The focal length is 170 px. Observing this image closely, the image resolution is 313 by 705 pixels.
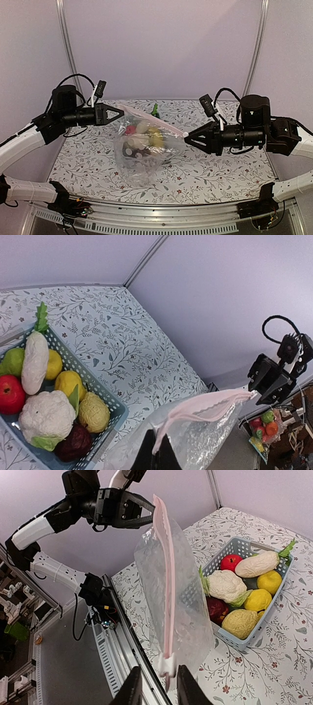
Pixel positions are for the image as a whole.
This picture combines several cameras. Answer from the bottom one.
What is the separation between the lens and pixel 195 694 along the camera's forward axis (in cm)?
6.2

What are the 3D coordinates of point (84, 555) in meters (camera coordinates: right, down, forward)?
(-0.323, -0.138, 0.683)

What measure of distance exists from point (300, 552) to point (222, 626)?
0.41 meters

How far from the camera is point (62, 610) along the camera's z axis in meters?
0.74

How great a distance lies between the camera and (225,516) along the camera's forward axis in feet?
2.37

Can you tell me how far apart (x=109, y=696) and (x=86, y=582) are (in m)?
0.36

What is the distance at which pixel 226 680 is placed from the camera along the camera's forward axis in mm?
309

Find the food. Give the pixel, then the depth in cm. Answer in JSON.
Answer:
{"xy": [227, 584], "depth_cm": 36.3}

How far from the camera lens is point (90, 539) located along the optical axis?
66.2 centimetres

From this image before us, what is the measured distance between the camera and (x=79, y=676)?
0.46 m

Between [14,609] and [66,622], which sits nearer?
[66,622]

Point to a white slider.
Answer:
[167,663]

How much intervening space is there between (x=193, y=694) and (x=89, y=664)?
0.52 m

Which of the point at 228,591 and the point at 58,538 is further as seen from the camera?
the point at 58,538

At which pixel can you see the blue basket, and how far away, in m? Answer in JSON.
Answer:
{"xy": [245, 548], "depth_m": 0.466}

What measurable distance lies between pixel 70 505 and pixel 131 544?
0.48m

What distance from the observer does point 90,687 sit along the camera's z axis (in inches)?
16.45

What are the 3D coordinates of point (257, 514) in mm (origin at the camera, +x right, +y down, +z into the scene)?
(473, -341, 639)

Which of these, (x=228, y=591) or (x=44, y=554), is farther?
(x=44, y=554)

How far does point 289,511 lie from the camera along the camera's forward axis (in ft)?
1.54

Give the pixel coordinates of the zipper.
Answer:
(166, 577)
